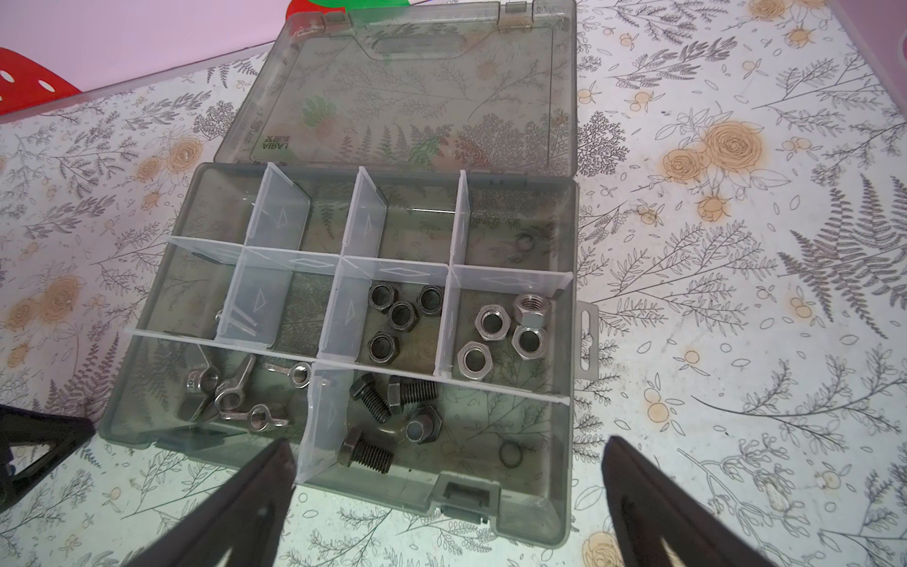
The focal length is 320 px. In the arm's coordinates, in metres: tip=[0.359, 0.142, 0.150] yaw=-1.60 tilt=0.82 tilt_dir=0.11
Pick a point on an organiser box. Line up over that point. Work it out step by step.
Organiser box: at (559, 490)
Going straight down, the gripper lands at: (478, 427)
Error right in the picture ≈ 0.046 m
Error up in the picture ≈ -0.027 m
Picture right, in the arm's axes = (cos(yaw), sin(yaw)) = (cos(-1.60), sin(-1.60)) = (-0.029, -1.000)
Picture up, in the arm's axes = (-sin(yaw), cos(yaw)) = (1.000, -0.029)
Move = error right * picture right + error up * picture up = 0.046 * (-0.029, -1.000) + (-0.027) * (1.000, -0.029) = (-0.028, -0.045) m
Goal = tip + move = (0.359, 0.142) + (-0.028, -0.045) = (0.331, 0.097) m
Length of the move = sqrt((-0.028)^2 + (-0.045)^2) = 0.053 m
Lined up to begin with (within 0.02 m)? 0.053 >= 0.02, so no
